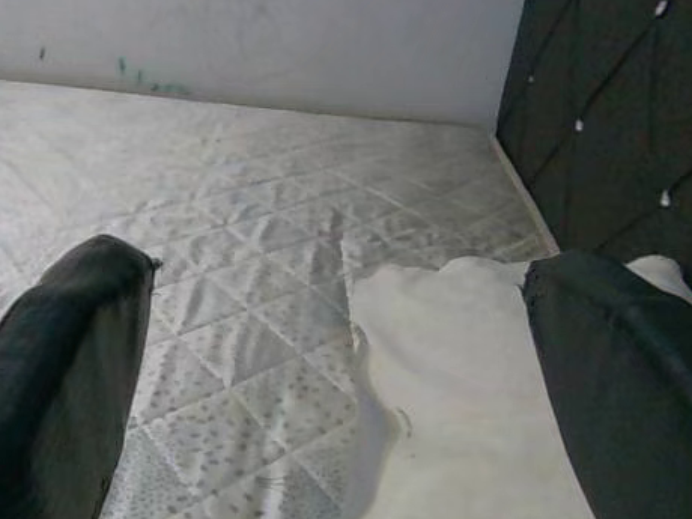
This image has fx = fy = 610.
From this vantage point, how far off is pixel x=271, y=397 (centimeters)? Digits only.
63.4
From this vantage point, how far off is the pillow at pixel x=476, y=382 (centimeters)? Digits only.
46.4
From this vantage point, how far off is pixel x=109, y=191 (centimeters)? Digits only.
95.8
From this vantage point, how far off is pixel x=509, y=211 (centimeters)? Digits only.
105.9
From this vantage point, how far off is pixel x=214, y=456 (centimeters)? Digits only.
56.1
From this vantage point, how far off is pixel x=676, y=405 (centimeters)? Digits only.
6.9
